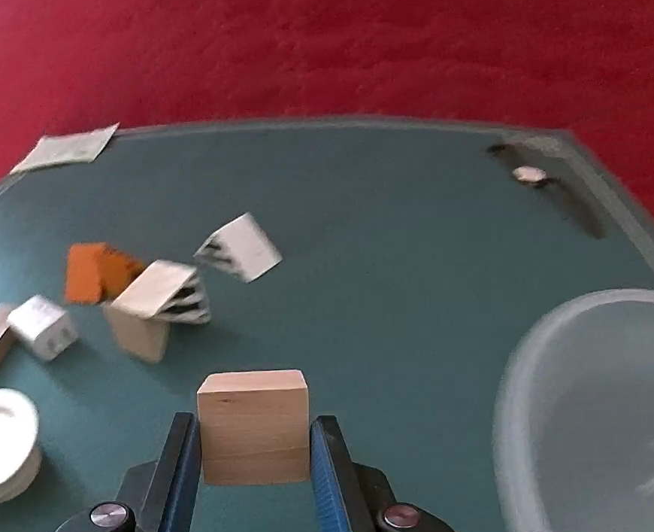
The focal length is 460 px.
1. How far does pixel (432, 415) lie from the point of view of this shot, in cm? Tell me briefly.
Pixel (432, 415) lies at roughly 21.0 cm from the camera.
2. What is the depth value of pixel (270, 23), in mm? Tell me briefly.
Pixel (270, 23) is at a depth of 536 mm.
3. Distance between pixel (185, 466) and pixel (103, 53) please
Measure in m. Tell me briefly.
In the real scene, pixel (185, 466) and pixel (103, 53) are separated by 0.649 m, point to point.
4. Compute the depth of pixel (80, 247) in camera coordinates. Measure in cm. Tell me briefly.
Measured from the camera, pixel (80, 247) is 29.0 cm away.
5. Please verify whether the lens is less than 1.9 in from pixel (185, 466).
nope
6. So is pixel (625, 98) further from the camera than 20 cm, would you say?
yep
